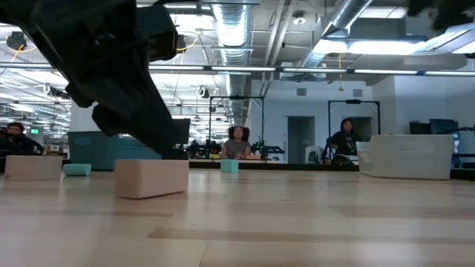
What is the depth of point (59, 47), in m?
0.134
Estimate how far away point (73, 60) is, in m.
0.189
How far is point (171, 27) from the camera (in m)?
0.225
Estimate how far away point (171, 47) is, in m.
0.255
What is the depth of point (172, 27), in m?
0.226
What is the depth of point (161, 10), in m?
0.227
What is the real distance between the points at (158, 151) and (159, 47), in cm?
10.6
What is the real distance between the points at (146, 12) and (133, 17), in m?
0.066
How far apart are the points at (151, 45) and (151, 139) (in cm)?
9.3
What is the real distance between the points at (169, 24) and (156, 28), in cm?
1.3
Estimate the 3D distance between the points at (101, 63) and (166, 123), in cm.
5.7
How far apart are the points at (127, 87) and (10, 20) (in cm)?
16.9
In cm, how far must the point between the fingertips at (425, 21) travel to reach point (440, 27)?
2.4
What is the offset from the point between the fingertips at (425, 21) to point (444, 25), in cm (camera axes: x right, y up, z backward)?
2.4, -0.1, -0.6
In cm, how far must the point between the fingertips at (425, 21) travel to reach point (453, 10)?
3.0
